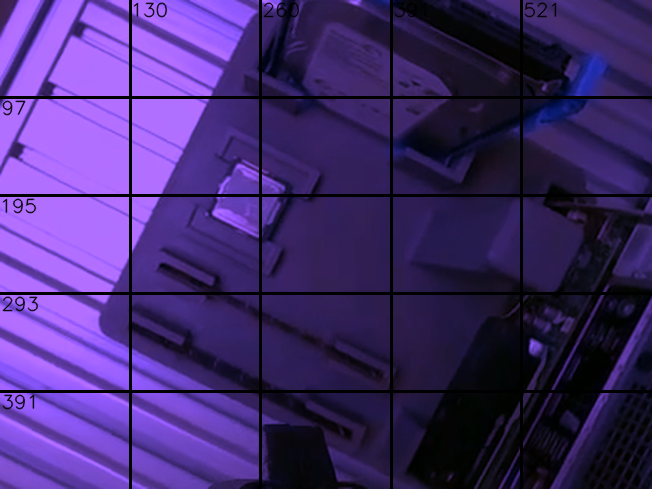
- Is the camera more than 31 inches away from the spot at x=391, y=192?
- nope
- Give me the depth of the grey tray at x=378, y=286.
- The camera is separated from the grey tray at x=378, y=286 by 15.0 inches.
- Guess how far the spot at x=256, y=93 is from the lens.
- From the viewpoint of this photo, the spot at x=256, y=93 is 14.4 inches away.
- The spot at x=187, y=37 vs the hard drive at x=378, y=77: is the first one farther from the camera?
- yep
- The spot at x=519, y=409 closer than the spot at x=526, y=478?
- yep
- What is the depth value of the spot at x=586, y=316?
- Looking through the camera, the spot at x=586, y=316 is about 15.7 inches away.
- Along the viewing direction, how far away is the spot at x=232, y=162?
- Looking through the camera, the spot at x=232, y=162 is about 14.2 inches away.
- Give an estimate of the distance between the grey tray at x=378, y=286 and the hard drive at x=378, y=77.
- The direct distance between the grey tray at x=378, y=286 and the hard drive at x=378, y=77 works out to 5.2 inches.
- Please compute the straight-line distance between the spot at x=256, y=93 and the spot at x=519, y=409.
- Going straight from the spot at x=256, y=93 to the spot at x=519, y=409 covers 8.3 inches.
